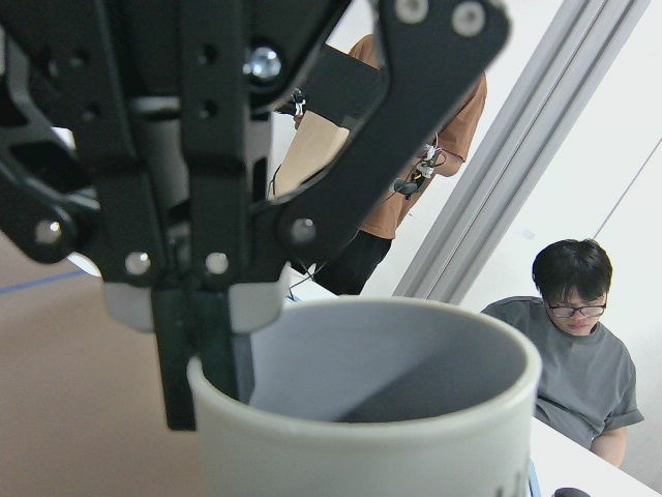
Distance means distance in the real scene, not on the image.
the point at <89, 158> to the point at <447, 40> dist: 7.5 cm
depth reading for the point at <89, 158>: 10.0 cm
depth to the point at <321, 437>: 8.7 cm
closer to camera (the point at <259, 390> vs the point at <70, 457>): the point at <259, 390>
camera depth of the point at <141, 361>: 53.2 cm
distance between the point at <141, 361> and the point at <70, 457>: 14.9 cm
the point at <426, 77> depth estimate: 9.1 cm
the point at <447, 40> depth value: 8.8 cm
